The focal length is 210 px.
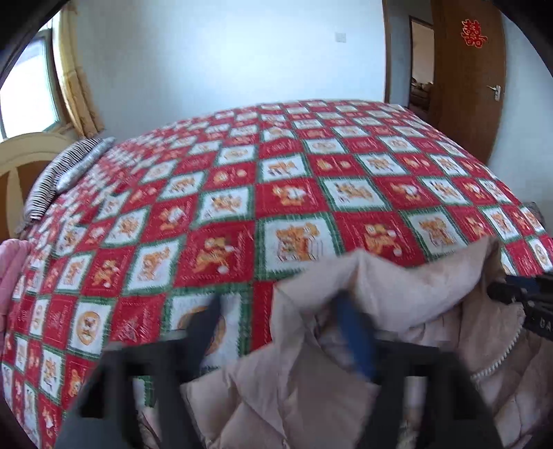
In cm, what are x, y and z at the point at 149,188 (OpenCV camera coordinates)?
(-28.1, -10.7, 39.2)

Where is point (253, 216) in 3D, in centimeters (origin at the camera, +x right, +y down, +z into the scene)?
(-3.4, -2.8, 28.3)

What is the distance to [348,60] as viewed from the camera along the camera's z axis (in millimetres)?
1289

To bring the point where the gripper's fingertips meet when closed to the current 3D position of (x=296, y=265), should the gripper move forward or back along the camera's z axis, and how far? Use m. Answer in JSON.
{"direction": "forward", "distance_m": 0.090}

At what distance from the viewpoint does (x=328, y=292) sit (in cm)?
12.8

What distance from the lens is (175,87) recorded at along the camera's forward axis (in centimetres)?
132.5

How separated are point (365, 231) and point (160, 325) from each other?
0.26 meters

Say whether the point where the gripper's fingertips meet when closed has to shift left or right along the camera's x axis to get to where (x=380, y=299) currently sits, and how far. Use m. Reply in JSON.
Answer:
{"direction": "right", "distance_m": 0.063}

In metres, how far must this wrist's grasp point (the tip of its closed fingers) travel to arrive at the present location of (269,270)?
0.09

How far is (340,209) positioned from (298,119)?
482 mm

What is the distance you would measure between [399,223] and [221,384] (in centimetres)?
26.8

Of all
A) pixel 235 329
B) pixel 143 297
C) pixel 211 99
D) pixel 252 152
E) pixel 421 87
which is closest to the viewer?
pixel 235 329

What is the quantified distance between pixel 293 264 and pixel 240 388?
0.14 metres

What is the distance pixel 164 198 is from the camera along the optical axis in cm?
35.7

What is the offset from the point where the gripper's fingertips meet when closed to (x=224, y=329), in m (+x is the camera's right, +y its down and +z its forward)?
(-0.050, 0.051, 0.051)

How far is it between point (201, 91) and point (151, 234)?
67.96 inches

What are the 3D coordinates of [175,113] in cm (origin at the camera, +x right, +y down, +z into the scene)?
(-91.6, -110.7, 150.3)

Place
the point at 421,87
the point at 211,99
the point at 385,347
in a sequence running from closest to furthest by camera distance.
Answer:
the point at 385,347 → the point at 211,99 → the point at 421,87

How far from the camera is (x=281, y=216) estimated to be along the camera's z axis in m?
0.28

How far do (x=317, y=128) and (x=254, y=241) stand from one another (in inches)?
17.10

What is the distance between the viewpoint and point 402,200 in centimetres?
28.3

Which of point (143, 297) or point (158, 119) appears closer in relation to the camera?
point (143, 297)

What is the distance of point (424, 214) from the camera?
25.7cm

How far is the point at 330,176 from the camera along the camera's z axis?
13.36 inches

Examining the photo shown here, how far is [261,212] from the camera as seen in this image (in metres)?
0.29

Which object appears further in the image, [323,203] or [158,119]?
[158,119]

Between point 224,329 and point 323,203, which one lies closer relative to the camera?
point 224,329
